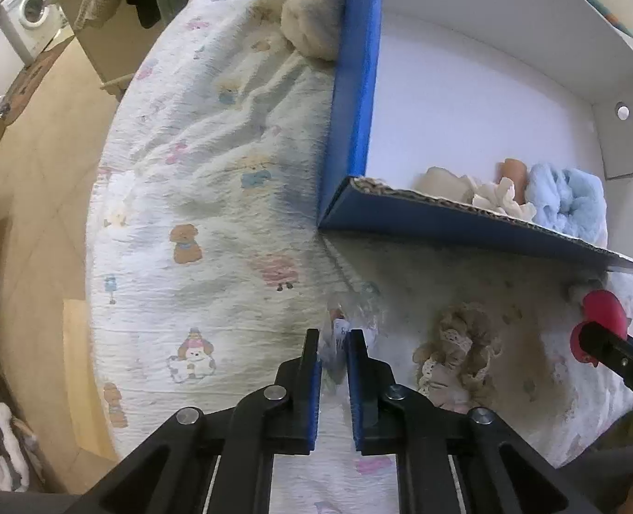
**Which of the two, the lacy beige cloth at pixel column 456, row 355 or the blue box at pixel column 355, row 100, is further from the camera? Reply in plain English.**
Looks like the lacy beige cloth.

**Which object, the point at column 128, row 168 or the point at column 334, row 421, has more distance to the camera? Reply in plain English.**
The point at column 128, row 168, it's more distant.

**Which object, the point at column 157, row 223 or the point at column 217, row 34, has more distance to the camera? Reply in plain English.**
The point at column 217, row 34 is the more distant one.

